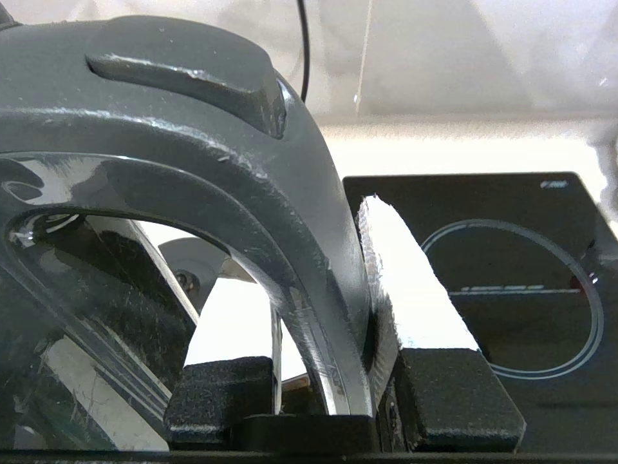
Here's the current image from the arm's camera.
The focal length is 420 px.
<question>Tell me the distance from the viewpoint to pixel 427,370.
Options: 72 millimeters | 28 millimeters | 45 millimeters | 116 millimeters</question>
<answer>72 millimeters</answer>
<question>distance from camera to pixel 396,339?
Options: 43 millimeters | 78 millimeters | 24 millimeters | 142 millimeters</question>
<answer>78 millimeters</answer>
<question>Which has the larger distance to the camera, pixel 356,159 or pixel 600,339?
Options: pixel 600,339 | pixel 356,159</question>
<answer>pixel 356,159</answer>
